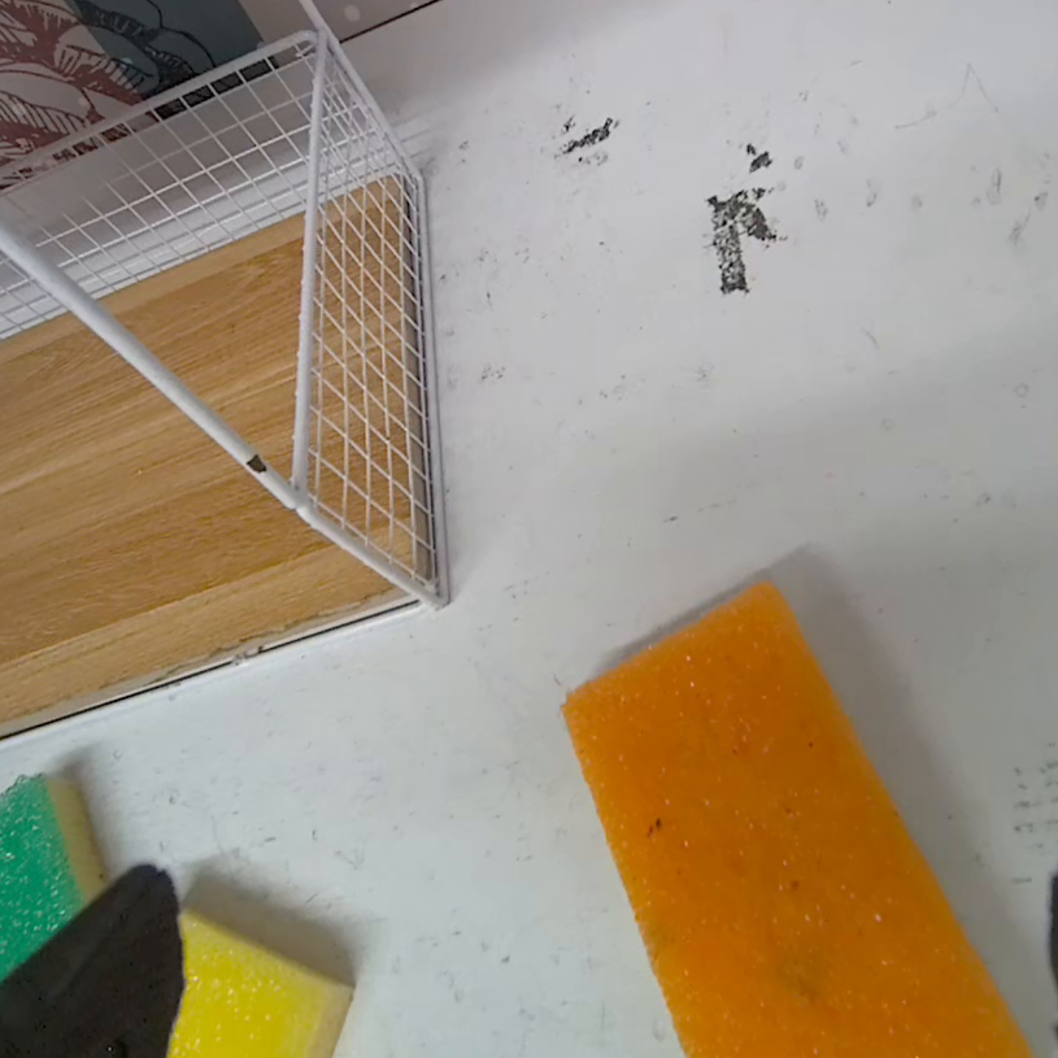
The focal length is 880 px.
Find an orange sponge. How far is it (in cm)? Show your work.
Position in the image: (800, 889)
Edges: (654, 974), (910, 834)
Size in pixels = sqrt((910 - 654)**2 + (974 - 834)**2) = 292 px
True size ~ 6.7 cm
Distance = focal length * true size / size in pixels = 880 * 6.7 / 292 = 20.2 cm
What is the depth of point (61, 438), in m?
0.374
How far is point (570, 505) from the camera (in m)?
0.296
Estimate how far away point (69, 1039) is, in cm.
7.5
